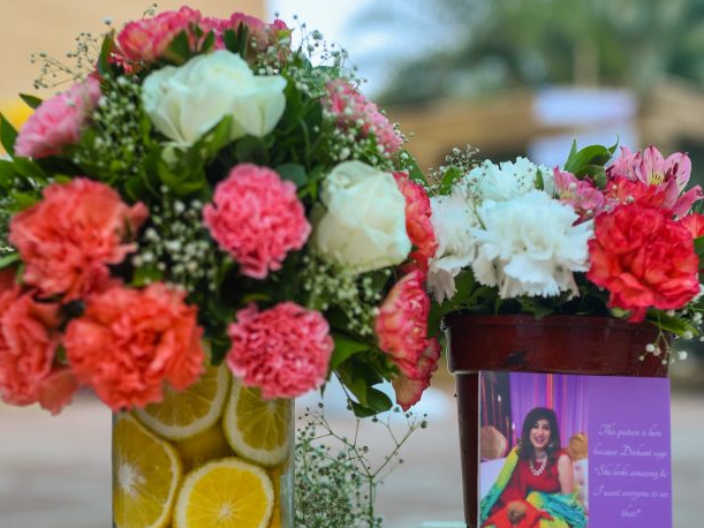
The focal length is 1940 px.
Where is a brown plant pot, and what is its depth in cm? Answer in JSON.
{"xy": [534, 356], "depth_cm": 110.3}
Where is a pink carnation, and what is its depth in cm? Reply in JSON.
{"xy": [135, 344], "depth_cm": 100.8}
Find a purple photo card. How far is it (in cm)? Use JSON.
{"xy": [574, 473], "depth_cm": 109.8}
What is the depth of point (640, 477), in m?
1.105
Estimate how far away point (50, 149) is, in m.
1.056
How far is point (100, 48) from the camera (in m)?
1.077
